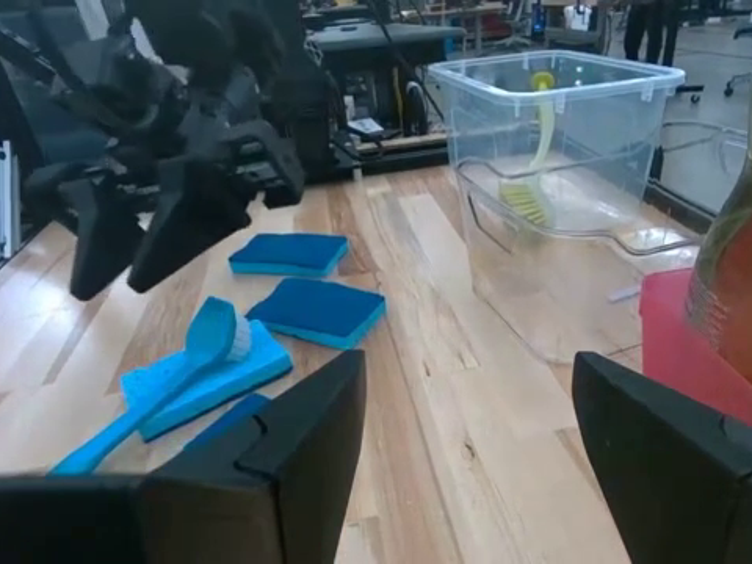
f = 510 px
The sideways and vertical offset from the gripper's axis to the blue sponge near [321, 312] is 91 mm to the left and 109 mm down.
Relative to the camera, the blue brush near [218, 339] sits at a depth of 354 mm.
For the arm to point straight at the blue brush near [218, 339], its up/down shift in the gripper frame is 105 mm down.
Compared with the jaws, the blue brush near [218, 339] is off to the left.
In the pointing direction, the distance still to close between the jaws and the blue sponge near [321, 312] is 278 mm.
